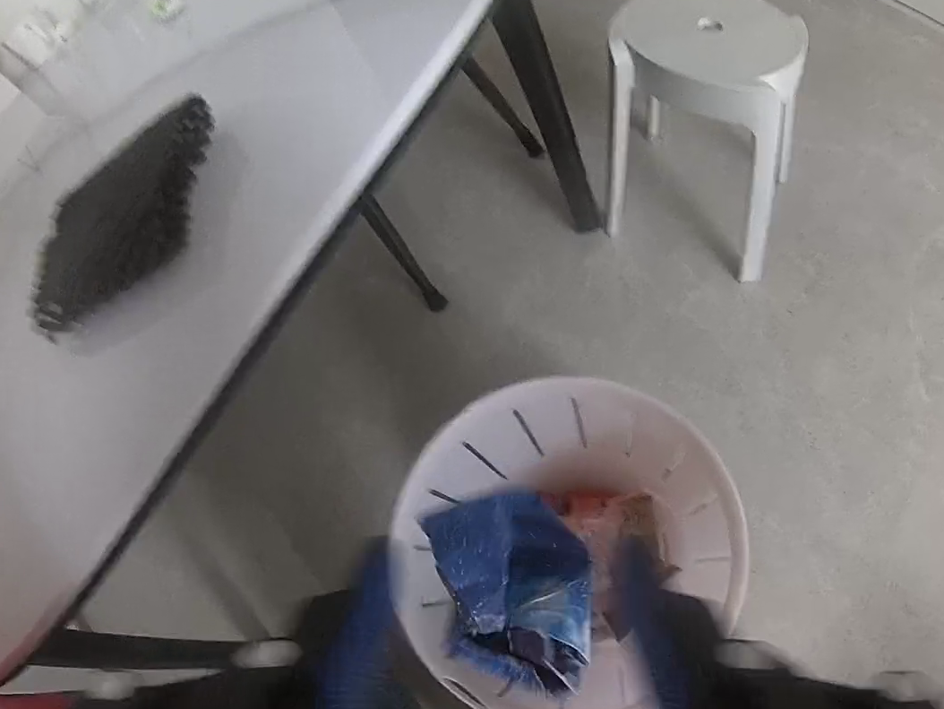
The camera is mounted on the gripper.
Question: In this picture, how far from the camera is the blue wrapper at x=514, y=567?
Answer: around 3.9 in

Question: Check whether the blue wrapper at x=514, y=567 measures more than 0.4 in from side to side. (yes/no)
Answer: yes

